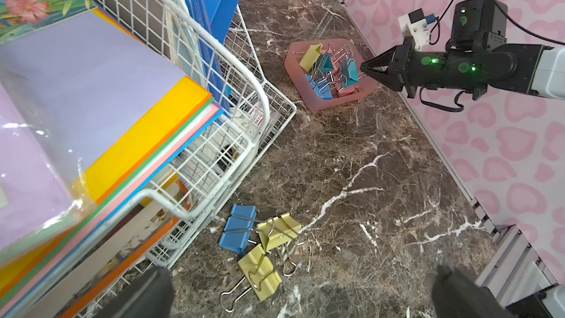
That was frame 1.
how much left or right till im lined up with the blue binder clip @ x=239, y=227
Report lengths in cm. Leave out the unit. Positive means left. +7.8
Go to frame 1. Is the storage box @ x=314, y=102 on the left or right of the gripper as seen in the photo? right
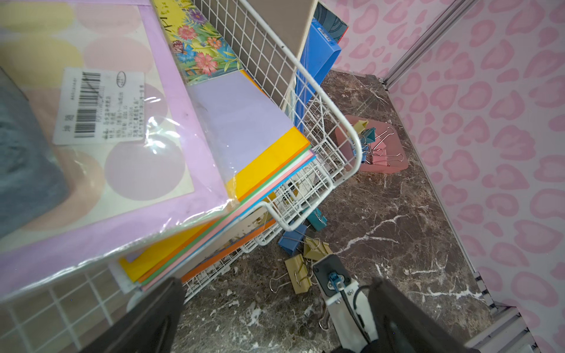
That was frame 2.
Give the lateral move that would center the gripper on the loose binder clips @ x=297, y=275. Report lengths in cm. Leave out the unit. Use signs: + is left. -3.7
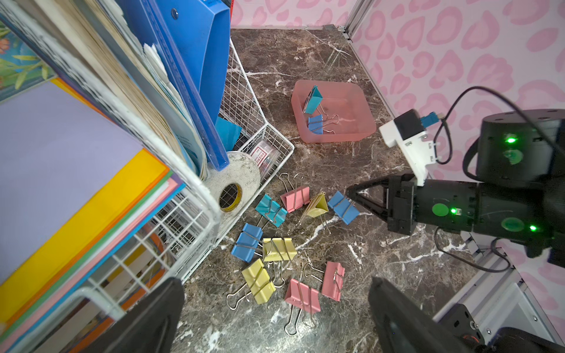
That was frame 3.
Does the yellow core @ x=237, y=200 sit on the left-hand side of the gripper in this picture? yes
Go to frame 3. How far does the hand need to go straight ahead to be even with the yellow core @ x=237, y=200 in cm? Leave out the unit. 19.1
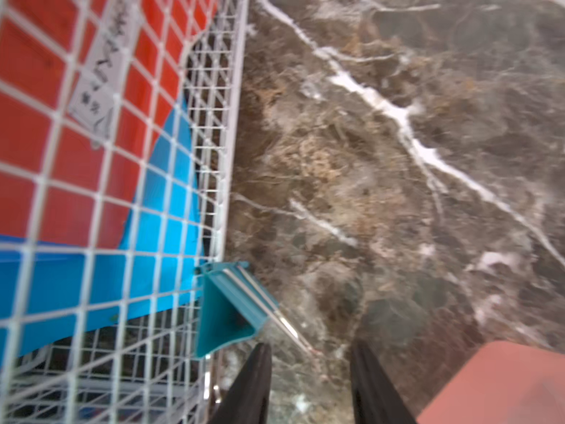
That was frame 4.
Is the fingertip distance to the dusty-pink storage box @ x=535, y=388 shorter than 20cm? yes
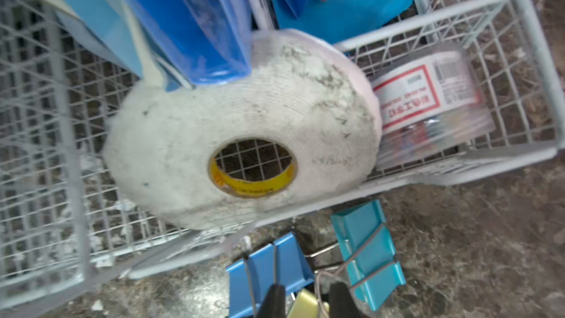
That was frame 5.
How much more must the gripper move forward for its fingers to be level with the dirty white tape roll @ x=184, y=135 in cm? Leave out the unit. 3.4
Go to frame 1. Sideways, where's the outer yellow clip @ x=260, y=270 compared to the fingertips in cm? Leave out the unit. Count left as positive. +4.9
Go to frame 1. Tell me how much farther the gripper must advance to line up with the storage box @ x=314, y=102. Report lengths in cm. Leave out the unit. 41.2
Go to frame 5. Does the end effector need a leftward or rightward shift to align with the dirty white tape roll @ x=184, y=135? left
